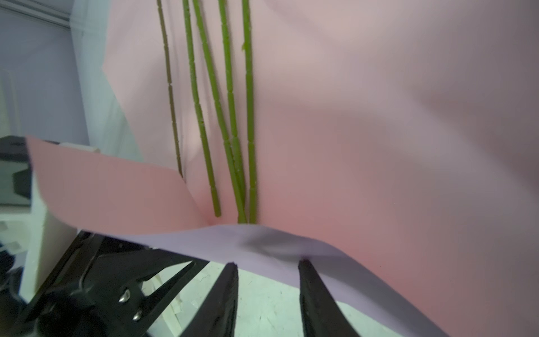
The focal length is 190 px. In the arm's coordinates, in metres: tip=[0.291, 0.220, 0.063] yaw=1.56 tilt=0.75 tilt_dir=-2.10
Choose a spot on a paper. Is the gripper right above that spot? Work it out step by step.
Paper: at (397, 98)
Spot straight below the gripper: (307, 233)
Error right in the picture ≈ 0.046 m
Error up in the picture ≈ 0.080 m
Picture right, in the arm's axes = (cos(yaw), sin(yaw)) = (cos(1.56), sin(1.56)) = (0.011, 1.000)
Picture up, in the arm's axes = (-sin(yaw), cos(yaw)) = (-1.000, 0.011)
Move = error right · picture right + error up · picture up = 0.046 · (0.011, 1.000) + 0.080 · (-1.000, 0.011) = (-0.079, 0.047) m
Goal = tip + move = (0.291, 0.220) + (-0.079, 0.047) = (0.212, 0.267) m
Length of the move = √((-0.079)² + 0.047²) = 0.092 m
Lined up (within 0.02 m)? 0.092 ≥ 0.02, so no
